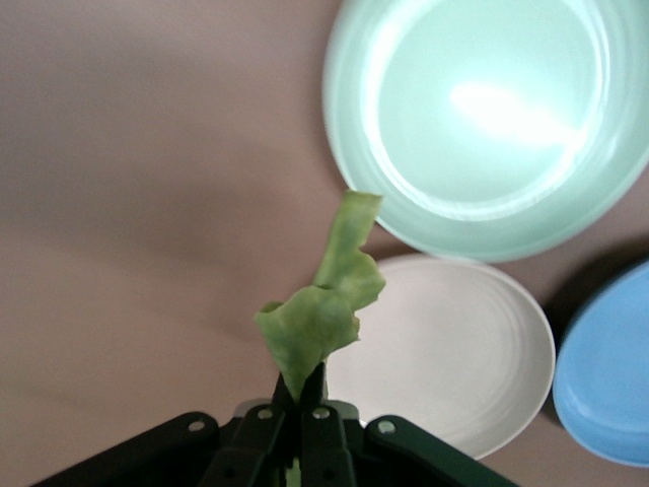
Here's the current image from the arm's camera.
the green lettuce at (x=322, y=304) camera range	13.6cm.
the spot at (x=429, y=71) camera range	23.4cm.
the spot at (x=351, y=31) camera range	22.1cm.
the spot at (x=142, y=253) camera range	28.7cm.
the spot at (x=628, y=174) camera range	23.9cm.
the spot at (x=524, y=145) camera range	25.1cm.
